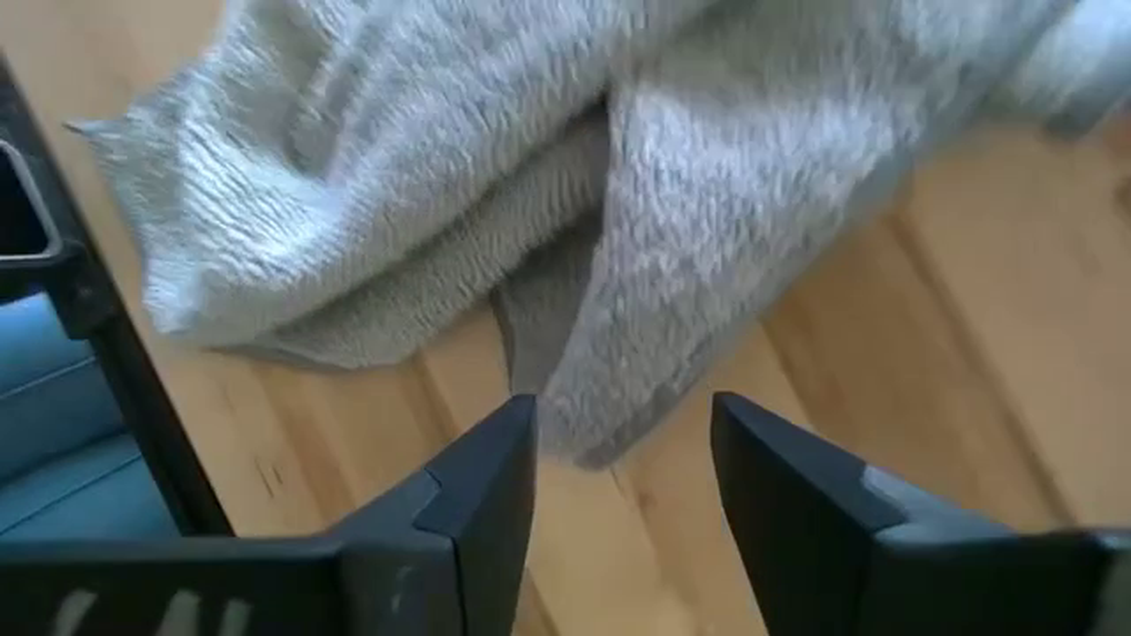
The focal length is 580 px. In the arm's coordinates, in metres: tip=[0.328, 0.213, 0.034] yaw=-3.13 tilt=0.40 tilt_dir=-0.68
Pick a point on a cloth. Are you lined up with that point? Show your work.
Cloth: pixel (442, 205)
Spot straight below the gripper: (652, 394)
Gap right in the picture ≈ -0.048 m
Gap up in the picture ≈ 0.043 m
Picture right, in the arm's axes = (cos(yaw), sin(yaw)) = (cos(-3.13), sin(-3.13)) = (-1.000, -0.012)
Picture up, in the arm's axes = (-sin(yaw), cos(yaw)) = (0.012, -1.000)
Move = gap right × picture right + gap up × picture up = -0.048 × (-1.000, -0.012) + 0.043 × (0.012, -1.000) = (0.049, -0.042) m
Goal = tip + move = (0.328, 0.213) + (0.049, -0.042) = (0.377, 0.171) m
Length of the move = √(0.049² + (-0.042)²) = 0.065 m
Lined up (within 0.02 m)? 0.065 ≥ 0.02, so no
